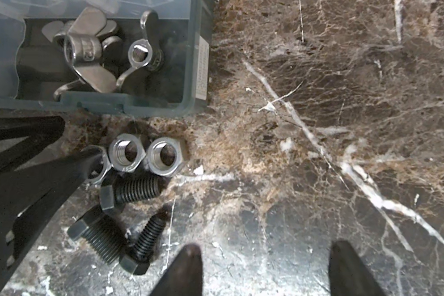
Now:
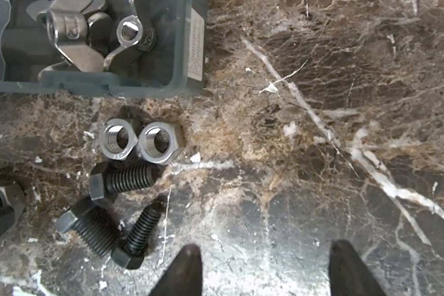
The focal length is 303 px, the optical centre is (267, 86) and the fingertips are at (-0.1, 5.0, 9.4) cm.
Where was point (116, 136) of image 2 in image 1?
[124, 150]
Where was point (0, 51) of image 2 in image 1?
[15, 69]
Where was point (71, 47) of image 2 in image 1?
[87, 68]
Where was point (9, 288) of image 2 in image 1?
[18, 294]
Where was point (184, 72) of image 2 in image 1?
[193, 93]
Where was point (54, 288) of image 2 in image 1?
[62, 293]
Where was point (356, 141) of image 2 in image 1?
[346, 157]
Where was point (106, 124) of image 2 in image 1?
[116, 139]
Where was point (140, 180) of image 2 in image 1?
[147, 191]
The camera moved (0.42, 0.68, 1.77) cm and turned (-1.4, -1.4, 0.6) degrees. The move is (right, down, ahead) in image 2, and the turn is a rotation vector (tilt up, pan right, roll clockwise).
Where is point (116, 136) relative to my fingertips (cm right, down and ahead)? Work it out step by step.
Same point in image 1: (124, 150)
Lens distortion: small
Corrected for the turn = (124, 150) rotated by (1.4, 1.4, -0.6) degrees = (134, 143)
Shift in x = 134 - 116 = 18 px
Pixels from centre = 134 - 267 = -133 px
Depth = (focal length · move right - pixels from centre · move ahead) / shift = (303 · 0.42 - (-133) · 1.77) / 18 = (127.26 - (-235.41)) / 18 = 362.67 / 18 = 20.1 cm
Right of the camera ≈ -10.1 cm
Down from the camera ≈ 3.1 cm
Offset = (right, down, depth) - fingertips = (-10.1, 3.1, 20.1) - (-0.1, 5.0, 9.4) = (-10.0, -1.9, 10.7) cm
Between the fingers? no
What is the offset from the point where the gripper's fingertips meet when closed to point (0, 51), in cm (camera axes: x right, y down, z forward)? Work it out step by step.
Same point in image 1: (15, 69)
Lens distortion: small
Corrected for the turn = (15, 69) rotated by (1.4, 1.4, -0.6) degrees = (27, 65)
Shift in x = 27 - 0 = 27 px
Pixels from centre = 27 - 267 = -240 px
Depth = (focal length · move right - pixels from centre · move ahead) / shift = (303 · 0.42 - (-240) · 1.77) / 27 = (127.26 - (-424.8)) / 27 = 552.06 / 27 = 20.4 cm
Right of the camera = (x - centre x) · depth / focal length = (0 - 267) · 20.4 / 303 = -18.0 cm
Down from the camera = (y - centre y) · depth / focal length = (51 - 86) · 20.4 / 303 = -2.4 cm
Offset = (right, down, depth) - fingertips = (-18.0, -2.4, 20.4) - (-0.1, 5.0, 9.4) = (-17.9, -7.4, 11.0) cm
Between the fingers? no
